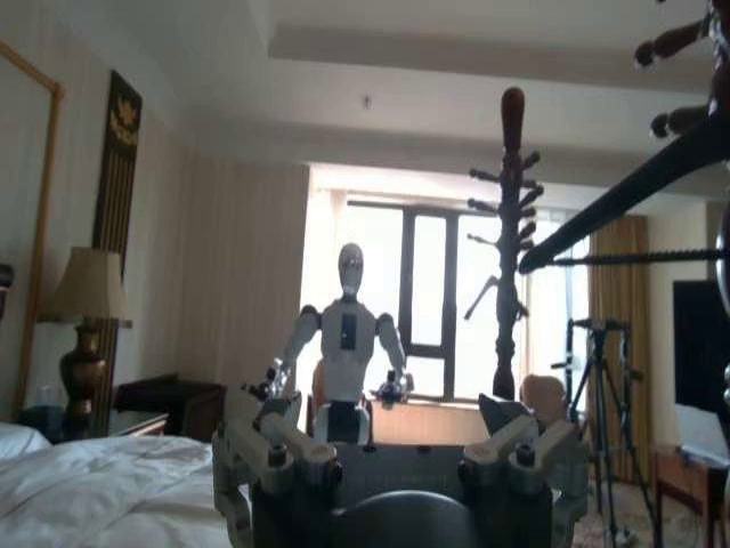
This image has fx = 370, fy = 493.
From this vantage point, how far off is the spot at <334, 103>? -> Looks like 3.13 m.
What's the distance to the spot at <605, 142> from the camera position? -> That's 3.34 m.
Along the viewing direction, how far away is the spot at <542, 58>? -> Roughly 2.61 m.
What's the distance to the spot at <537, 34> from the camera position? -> The camera is 2.43 m from the spot at <537, 34>.
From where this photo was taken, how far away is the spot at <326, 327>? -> The depth is 1.94 m.
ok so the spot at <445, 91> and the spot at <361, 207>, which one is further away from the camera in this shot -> My answer is the spot at <361, 207>.
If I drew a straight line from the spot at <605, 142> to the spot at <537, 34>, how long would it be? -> Looks like 1.40 m.
